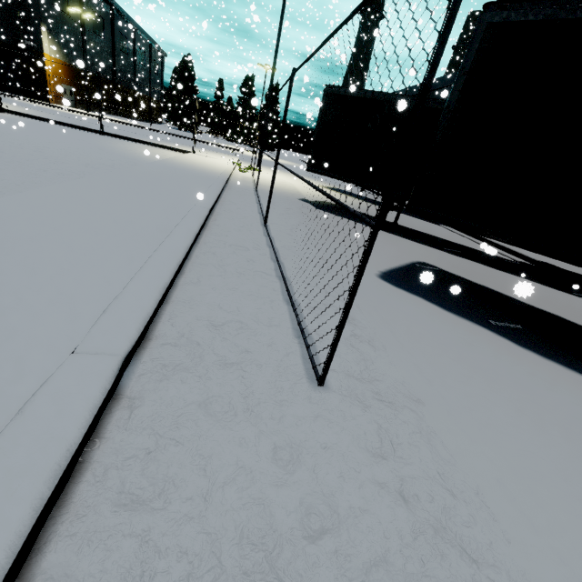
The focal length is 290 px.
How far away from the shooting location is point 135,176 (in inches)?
310

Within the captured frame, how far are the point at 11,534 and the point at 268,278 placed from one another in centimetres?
340

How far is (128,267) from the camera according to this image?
3.32 metres

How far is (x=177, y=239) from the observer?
14.1ft

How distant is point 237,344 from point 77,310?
1.37 meters

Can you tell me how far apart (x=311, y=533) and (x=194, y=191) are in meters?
8.01

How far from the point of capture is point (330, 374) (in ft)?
8.71

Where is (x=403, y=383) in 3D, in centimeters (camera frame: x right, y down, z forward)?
(112, 92, 290)

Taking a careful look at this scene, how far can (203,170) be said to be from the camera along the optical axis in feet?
39.7

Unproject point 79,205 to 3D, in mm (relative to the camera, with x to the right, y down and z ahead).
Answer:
(-3516, -1429, 4840)

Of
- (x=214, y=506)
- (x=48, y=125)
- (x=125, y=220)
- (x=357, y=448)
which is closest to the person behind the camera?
(x=214, y=506)

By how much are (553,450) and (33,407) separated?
3968 millimetres

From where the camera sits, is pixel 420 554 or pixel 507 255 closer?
pixel 420 554

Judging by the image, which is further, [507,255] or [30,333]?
[507,255]

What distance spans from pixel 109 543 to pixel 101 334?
1380 millimetres

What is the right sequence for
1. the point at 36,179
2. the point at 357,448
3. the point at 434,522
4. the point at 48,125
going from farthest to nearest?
the point at 48,125, the point at 36,179, the point at 357,448, the point at 434,522

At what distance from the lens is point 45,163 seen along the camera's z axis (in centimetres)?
766

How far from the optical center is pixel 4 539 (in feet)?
3.67

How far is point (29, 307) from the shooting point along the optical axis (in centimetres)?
236

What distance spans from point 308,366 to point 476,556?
5.25ft

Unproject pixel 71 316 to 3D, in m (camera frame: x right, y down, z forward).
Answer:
(-1.79, 0.20, 2.37)

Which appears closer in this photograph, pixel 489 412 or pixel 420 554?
pixel 420 554

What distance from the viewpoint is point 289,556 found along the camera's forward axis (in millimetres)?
1410
